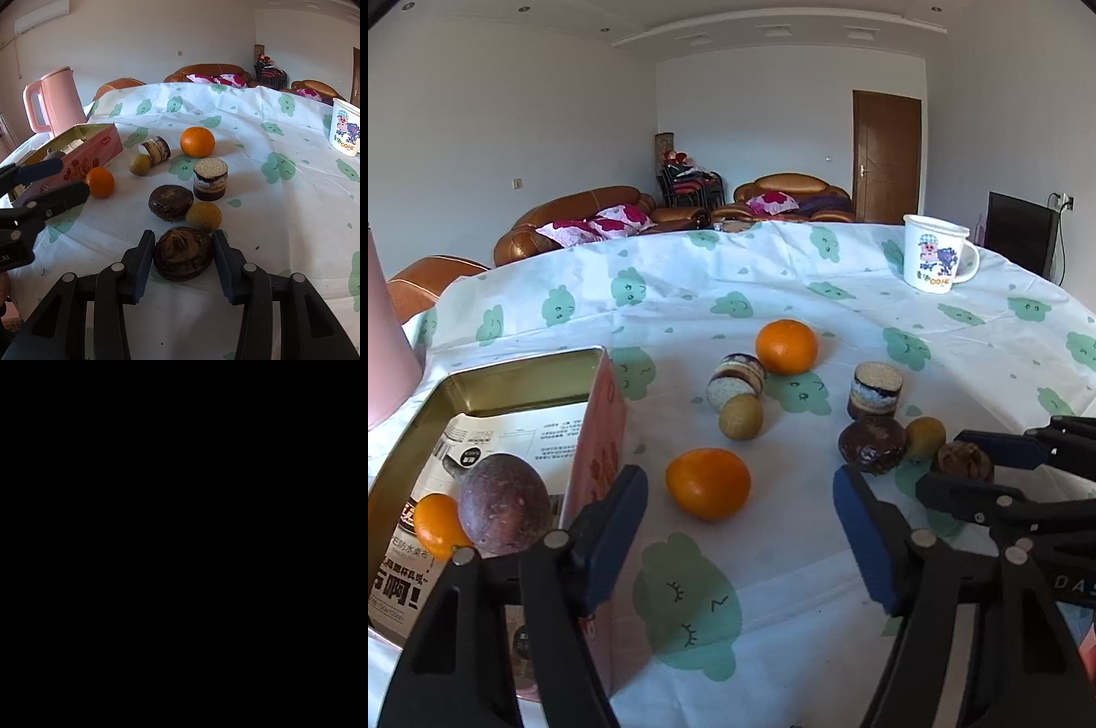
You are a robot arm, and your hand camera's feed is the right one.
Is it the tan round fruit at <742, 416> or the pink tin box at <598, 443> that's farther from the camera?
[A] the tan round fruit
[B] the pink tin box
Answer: A
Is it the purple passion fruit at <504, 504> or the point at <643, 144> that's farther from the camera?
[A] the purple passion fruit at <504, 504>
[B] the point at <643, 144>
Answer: B
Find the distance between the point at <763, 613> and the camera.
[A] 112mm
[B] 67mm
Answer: A
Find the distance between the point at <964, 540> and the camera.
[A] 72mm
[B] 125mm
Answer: B
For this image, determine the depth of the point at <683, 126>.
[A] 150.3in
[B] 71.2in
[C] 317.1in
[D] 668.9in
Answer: A
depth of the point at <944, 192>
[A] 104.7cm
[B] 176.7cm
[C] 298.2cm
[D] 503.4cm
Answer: C
